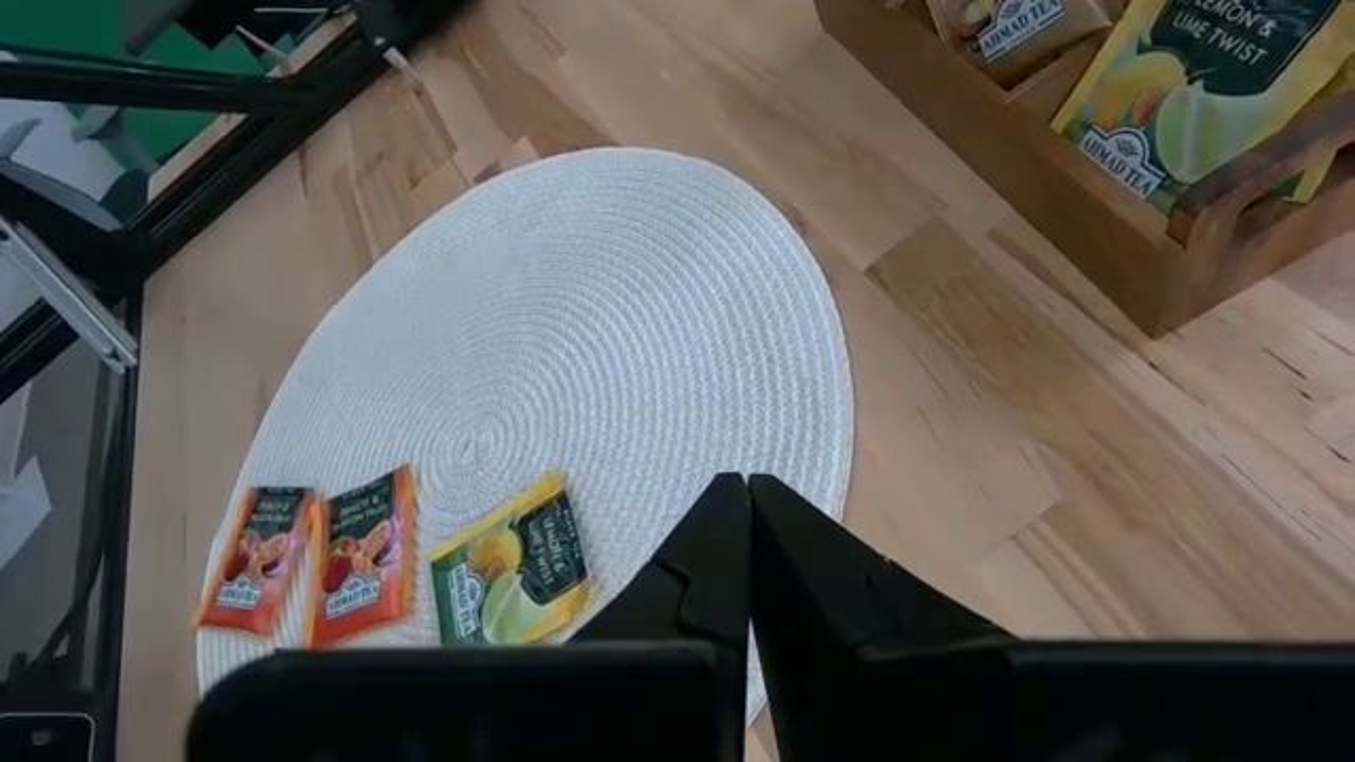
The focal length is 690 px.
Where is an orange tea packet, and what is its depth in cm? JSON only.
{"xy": [365, 528], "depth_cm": 33.5}
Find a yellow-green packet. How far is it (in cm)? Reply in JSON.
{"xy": [511, 572], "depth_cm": 28.3}
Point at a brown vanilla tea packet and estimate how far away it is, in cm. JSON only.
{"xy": [1008, 32], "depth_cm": 25.3}
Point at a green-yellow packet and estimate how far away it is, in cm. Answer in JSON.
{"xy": [1212, 66], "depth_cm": 19.4}
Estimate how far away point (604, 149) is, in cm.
39.3
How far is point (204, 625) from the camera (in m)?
0.357
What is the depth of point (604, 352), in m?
0.321
